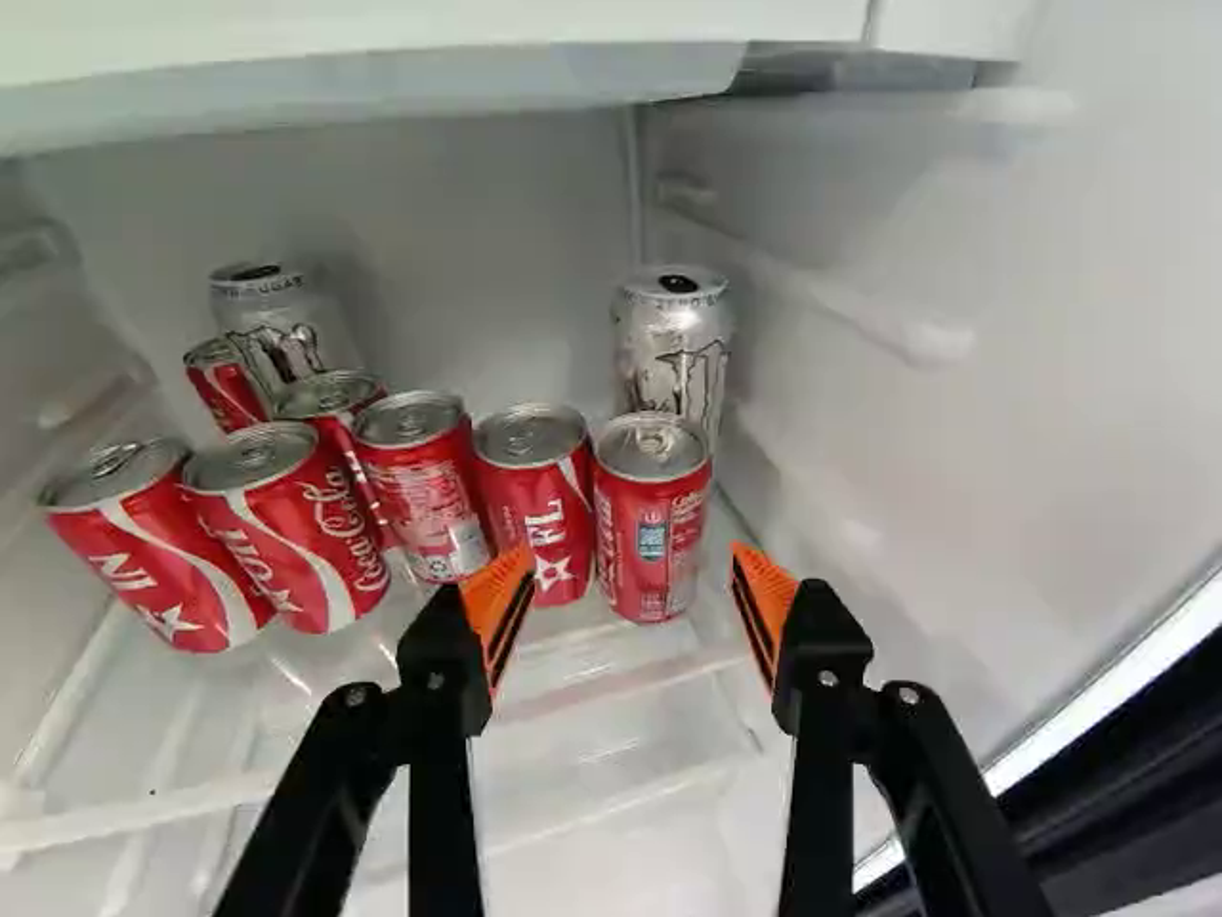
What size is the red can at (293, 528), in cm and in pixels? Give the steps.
Real size ≈ 10.8 cm
Edge pixels: (237, 432), (349, 621)
Size in pixels = √((349 - 237)² + (621 - 432)²) = 220 px
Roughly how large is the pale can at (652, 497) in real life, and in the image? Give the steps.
Real size ≈ 10.9 cm
Edge pixels: (652, 413), (652, 621)
Size in pixels = 621 - 413 = 208 px
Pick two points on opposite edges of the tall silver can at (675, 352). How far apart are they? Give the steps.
Real size ≈ 5.9 cm
Edge pixels: (615, 344), (729, 360)
Size in pixels = √((729 - 615)² + (360 - 344)²) = 115 px
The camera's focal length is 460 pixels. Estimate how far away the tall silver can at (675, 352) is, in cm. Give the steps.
Depth = focal length · real size / size in pixels = 460 · 5.9 / 115 = 23.6 cm
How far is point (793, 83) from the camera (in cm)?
18.3
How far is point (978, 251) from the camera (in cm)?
12.8
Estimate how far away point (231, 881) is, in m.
0.08
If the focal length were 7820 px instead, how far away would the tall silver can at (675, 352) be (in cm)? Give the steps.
Depth = focal length · real size / size in pixels = 7820 · 5.9 / 115 = 401.2 cm
